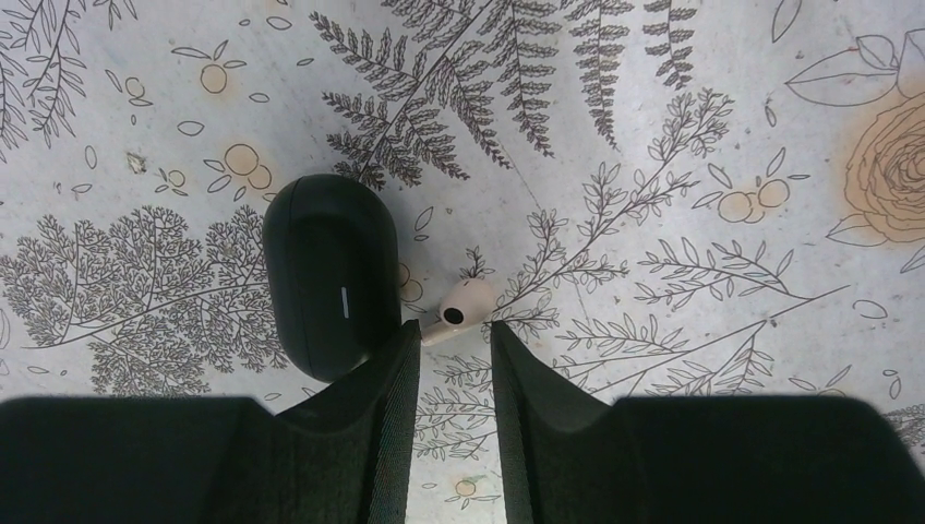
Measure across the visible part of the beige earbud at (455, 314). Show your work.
Real size ≈ 1.2 cm
Edges: (442, 301), (469, 328)
Apparent size = √((469 - 442)² + (328 - 301)²) = 38 px
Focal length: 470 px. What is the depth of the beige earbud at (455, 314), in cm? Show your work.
Depth = focal length · real size / apparent size = 470 · 1.2 / 38 = 14.8 cm
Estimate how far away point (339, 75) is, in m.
0.134
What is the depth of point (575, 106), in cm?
13.0
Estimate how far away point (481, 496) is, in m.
0.187
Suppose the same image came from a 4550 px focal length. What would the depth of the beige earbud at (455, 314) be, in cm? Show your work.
Depth = focal length · real size / apparent size = 4550 · 1.2 / 38 = 143.7 cm
